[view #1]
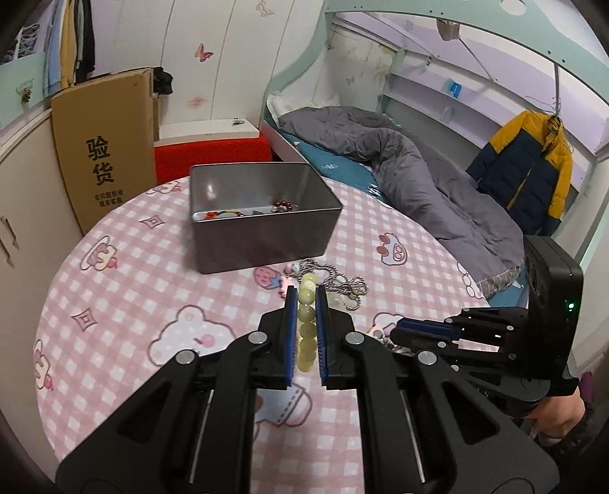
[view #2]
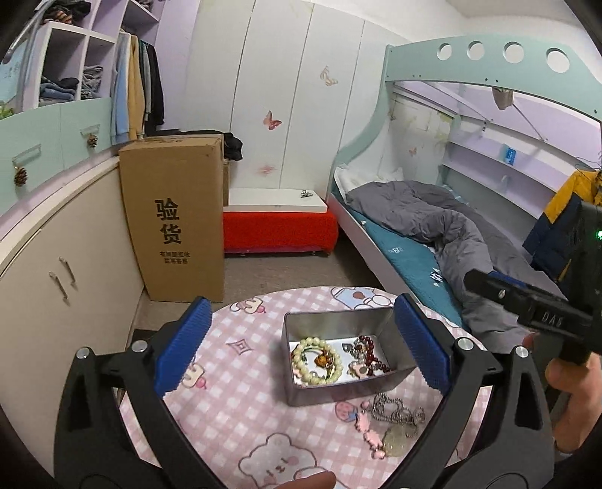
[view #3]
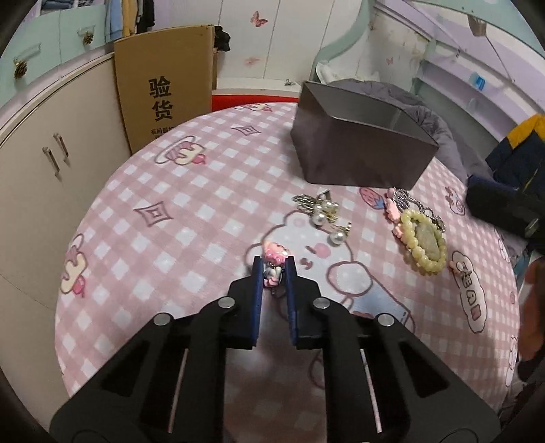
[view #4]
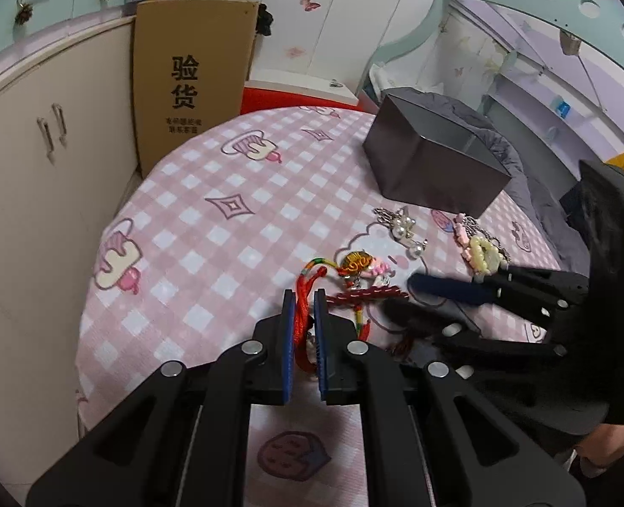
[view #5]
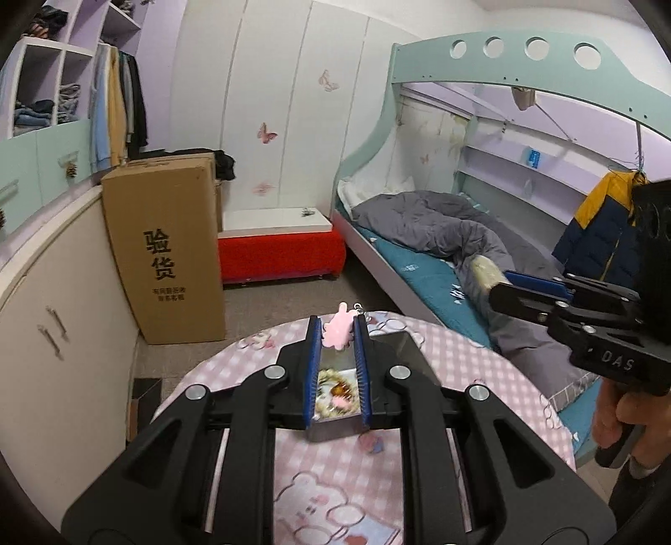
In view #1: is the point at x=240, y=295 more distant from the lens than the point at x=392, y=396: Yes.
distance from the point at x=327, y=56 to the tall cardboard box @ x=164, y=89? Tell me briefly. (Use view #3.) 1282 mm
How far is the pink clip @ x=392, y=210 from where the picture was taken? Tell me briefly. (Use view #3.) About 175 mm from the camera.
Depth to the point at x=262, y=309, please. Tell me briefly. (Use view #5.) Close to 1386 mm.
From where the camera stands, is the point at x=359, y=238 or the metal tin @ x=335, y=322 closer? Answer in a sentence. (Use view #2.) The metal tin @ x=335, y=322 is the nearer one.
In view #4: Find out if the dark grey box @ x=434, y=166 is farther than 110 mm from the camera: Yes.
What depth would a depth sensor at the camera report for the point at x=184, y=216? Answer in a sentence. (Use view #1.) It's roughly 259 mm from the lens.
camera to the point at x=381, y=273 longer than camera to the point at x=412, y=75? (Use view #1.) No.
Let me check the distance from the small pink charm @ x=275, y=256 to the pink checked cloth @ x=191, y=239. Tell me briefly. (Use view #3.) About 58 mm.
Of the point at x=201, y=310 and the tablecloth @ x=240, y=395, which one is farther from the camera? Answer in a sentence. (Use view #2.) I think the tablecloth @ x=240, y=395.
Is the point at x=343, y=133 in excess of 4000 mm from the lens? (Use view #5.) No.
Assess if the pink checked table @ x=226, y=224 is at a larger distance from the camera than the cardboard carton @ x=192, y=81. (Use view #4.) No.
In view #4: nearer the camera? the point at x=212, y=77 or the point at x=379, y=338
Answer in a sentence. The closer one is the point at x=379, y=338.
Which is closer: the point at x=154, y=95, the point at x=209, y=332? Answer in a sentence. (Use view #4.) The point at x=209, y=332 is the nearer one.
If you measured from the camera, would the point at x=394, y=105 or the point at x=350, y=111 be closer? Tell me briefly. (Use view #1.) The point at x=350, y=111, I think.
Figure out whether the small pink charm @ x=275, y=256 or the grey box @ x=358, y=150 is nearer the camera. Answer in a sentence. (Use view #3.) The small pink charm is nearer.
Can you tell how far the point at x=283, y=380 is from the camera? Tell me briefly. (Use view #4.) Around 72 mm.
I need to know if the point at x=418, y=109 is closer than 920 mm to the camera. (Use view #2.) No.
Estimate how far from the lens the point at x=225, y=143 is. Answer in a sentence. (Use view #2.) The depth is 1175 mm.
